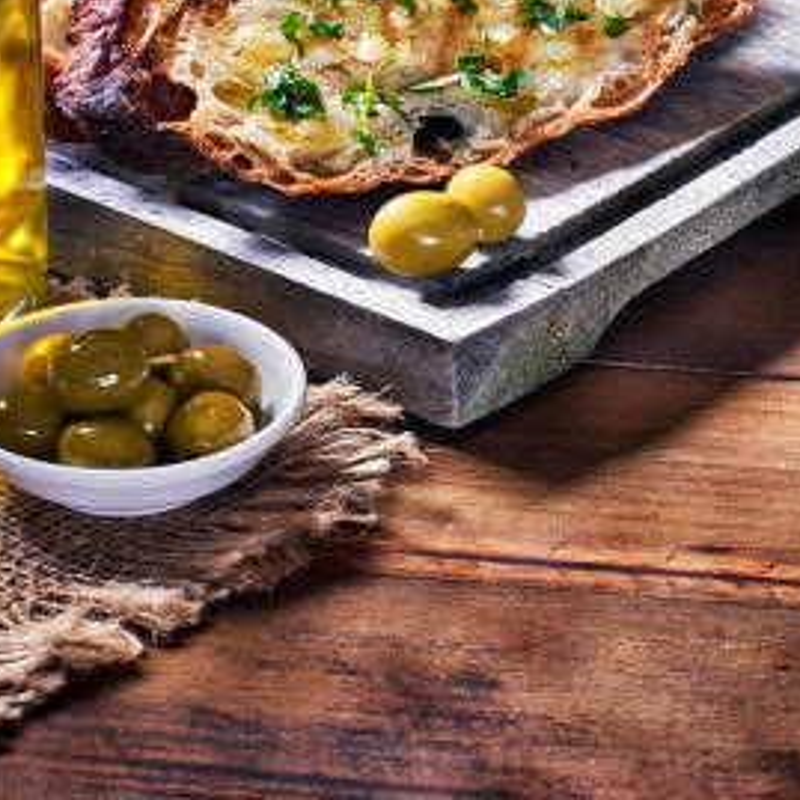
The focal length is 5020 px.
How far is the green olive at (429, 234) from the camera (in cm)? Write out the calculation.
Edges: (367, 236), (477, 236)
True size ~ 2.6 cm
Apparent size = 477 - 367 = 110 px
Distance from the camera = focal length * true size / apparent size = 5020 * 2.6 / 110 = 118.7 cm
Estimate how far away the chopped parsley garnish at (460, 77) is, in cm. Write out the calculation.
Edges: (408, 85), (519, 93)
True size ~ 2.8 cm
Apparent size = sqrt((519 - 408)**2 + (93 - 85)**2) = 111 px
Distance from the camera = focal length * true size / apparent size = 5020 * 2.8 / 111 = 126.6 cm
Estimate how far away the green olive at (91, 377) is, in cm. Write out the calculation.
Edges: (47, 372), (149, 372)
True size ~ 2.3 cm
Apparent size = 149 - 47 = 102 px
Distance from the camera = focal length * true size / apparent size = 5020 * 2.3 / 102 = 113.2 cm
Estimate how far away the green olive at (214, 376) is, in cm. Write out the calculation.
Edges: (169, 366), (257, 377)
True size ~ 2.0 cm
Apparent size = sqrt((257 - 169)**2 + (377 - 366)**2) = 89 px
Distance from the camera = focal length * true size / apparent size = 5020 * 2.0 / 89 = 112.8 cm
